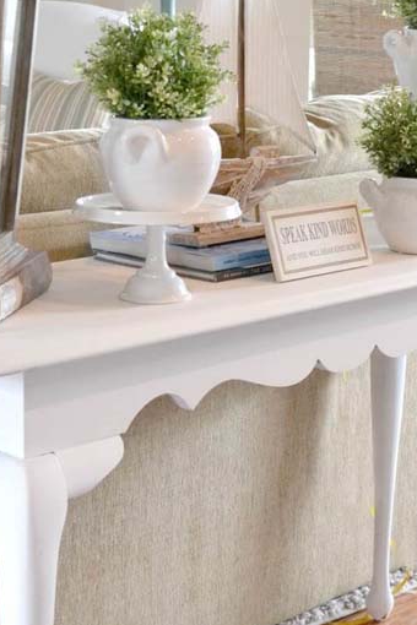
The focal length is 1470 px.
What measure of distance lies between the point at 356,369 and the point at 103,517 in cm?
66

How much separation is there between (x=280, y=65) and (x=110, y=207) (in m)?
0.43

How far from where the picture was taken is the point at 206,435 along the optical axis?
7.62ft

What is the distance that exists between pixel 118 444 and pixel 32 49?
464 mm

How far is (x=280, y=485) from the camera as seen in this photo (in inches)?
98.1

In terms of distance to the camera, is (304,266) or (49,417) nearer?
(49,417)

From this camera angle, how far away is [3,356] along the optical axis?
151 cm

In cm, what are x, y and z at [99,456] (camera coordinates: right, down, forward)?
(-12, 16, 166)

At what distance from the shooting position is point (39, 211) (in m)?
2.10

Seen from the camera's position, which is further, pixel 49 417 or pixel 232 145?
pixel 232 145

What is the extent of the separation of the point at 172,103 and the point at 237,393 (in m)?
0.77

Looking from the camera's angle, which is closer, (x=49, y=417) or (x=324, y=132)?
(x=49, y=417)

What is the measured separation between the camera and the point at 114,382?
5.48 ft

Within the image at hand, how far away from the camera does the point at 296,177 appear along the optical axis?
215cm

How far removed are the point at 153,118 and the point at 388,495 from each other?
113cm

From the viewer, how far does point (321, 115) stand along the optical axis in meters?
2.58

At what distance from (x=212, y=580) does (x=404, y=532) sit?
1.83 feet

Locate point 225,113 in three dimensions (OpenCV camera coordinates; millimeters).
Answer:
(23, -281, 2066)

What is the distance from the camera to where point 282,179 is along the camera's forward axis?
2.08m

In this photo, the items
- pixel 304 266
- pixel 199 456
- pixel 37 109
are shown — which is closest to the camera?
pixel 304 266

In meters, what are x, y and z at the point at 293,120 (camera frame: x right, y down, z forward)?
(0.12, -0.27, 2.08)

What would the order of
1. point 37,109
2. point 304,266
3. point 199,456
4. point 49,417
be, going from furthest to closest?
point 37,109 → point 199,456 → point 304,266 → point 49,417

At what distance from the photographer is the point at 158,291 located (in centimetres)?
176
